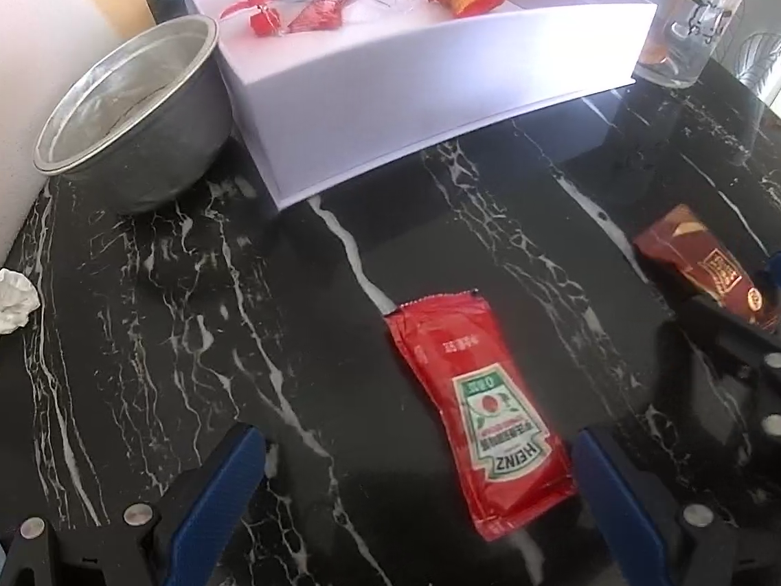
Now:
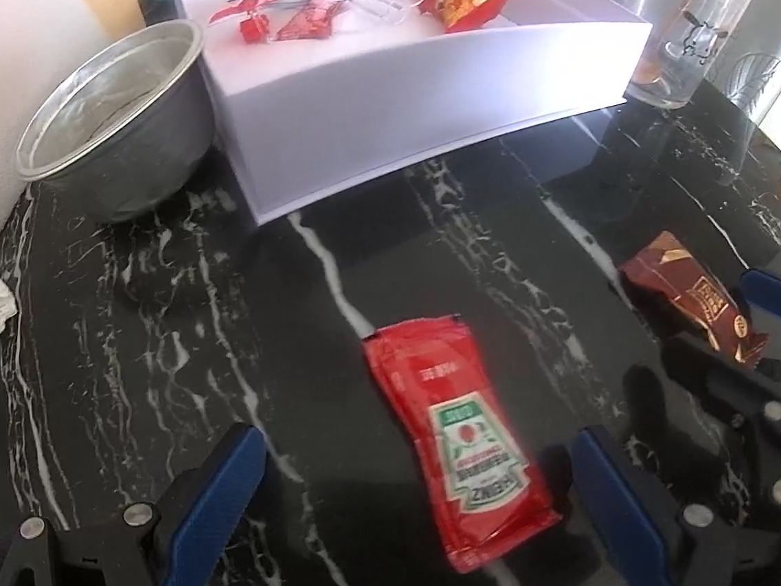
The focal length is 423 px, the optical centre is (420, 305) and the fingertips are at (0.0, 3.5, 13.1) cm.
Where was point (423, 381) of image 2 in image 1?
[445, 353]
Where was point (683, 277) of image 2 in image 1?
[695, 250]
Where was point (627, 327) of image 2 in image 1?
[642, 300]
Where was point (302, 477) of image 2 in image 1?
[327, 451]
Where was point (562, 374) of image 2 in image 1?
[580, 345]
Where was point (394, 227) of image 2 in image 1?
[412, 209]
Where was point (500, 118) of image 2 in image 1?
[511, 100]
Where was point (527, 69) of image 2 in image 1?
[535, 52]
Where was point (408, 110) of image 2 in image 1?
[420, 95]
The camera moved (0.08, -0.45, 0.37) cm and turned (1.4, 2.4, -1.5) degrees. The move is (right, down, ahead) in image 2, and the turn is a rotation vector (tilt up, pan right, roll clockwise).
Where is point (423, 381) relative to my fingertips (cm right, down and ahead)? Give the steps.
Same point in image 1: (445, 353)
Lens distortion: small
Without the rotation = (445, 353) rotated by (-1.4, -2.4, 1.5) degrees = (426, 364)
Parallax in y = 364 - 381 = -17 px
Pixels from centre = 364 - 305 = 59 px
Depth = (focal length * move down - pixels from centre * move ahead) / parallax = (423 * (-0.45) - 59 * 0.37) / (-17) = (-190.35 - 21.83) / (-17) = -212.18 / (-17) = 12.5 cm
Right of the camera = (x - centre x) * depth / focal length = (423 - 420) * 12.5 / 423 = 0.1 cm
Down from the camera = (y - centre y) * depth / focal length = (381 - 305) * 12.5 / 423 = 2.2 cm
Offset = (right, down, depth) - fingertips = (0.1, 2.2, 12.5) - (0.0, 3.5, 13.1) = (0.1, -1.3, -0.6) cm
Between the fingers? maybe
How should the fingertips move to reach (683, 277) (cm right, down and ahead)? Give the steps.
Same point in image 1: (695, 250)
Lens distortion: too large to triangulate
Depth by eye: about 14.5 cm
Right of the camera: about 10.5 cm
Down from the camera: about -1.1 cm
Offset = (right, down, depth) - fingertips = (10.5, -1.1, 14.5) - (0.0, 3.5, 13.1) = (10.5, -4.6, 1.4) cm
Between the fingers? no
